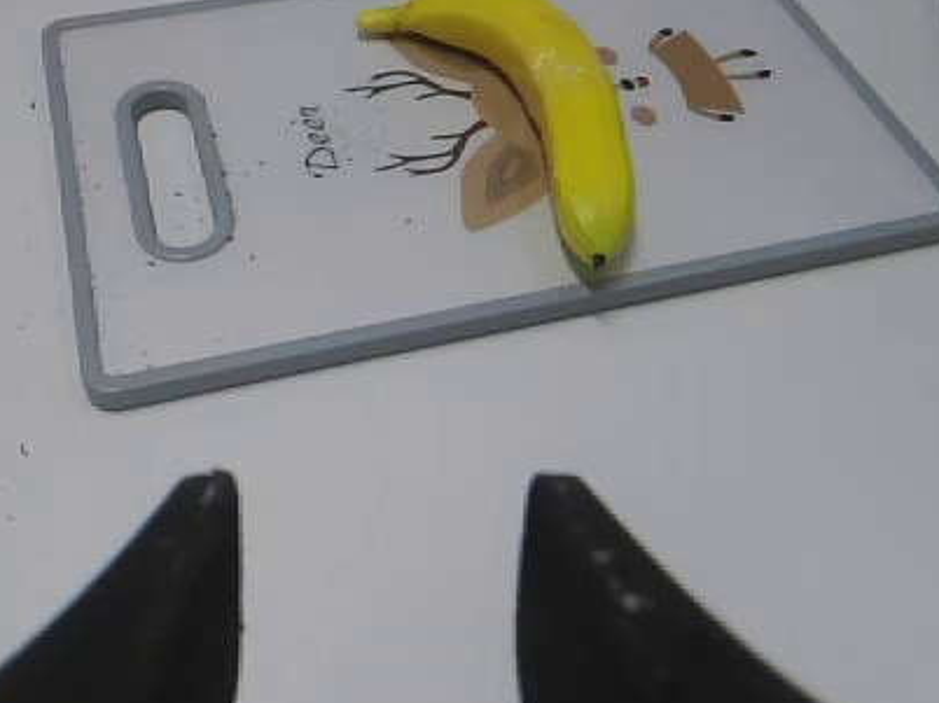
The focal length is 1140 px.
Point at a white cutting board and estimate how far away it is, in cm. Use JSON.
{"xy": [349, 260], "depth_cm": 44.4}
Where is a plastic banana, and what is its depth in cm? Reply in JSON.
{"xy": [496, 19], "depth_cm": 49.7}
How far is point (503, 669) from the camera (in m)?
0.345
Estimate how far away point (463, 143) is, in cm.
48.6
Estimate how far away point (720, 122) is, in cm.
49.7
